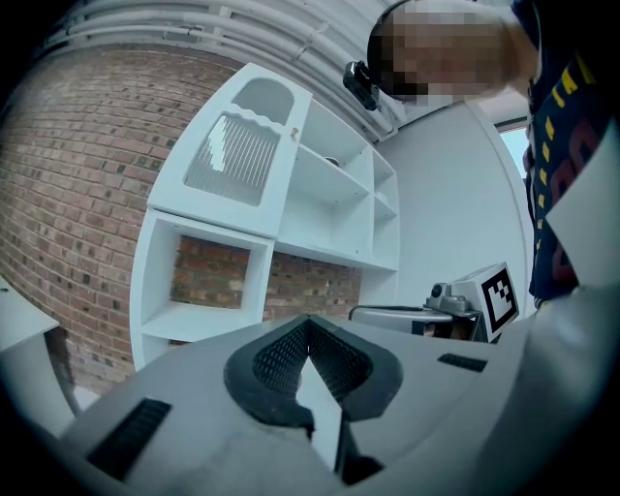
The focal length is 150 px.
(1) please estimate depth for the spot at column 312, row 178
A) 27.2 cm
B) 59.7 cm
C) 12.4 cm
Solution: B)
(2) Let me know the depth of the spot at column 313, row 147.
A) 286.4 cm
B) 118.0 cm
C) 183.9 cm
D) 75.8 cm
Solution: D)
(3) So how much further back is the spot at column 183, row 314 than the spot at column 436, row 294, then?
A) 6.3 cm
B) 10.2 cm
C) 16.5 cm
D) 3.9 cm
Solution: C)
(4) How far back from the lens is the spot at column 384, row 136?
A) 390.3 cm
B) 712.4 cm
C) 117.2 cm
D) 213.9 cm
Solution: C)
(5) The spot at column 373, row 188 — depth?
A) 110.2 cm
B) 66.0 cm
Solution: B)
